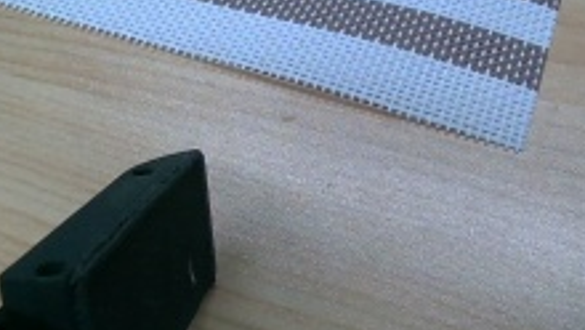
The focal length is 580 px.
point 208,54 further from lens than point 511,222 Yep
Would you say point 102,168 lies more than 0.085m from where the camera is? Yep
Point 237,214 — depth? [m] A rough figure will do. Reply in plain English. 0.11m from the camera.
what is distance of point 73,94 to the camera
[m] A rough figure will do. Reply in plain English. Its depth is about 0.13m.
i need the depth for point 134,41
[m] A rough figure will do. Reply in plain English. Looks like 0.13m.
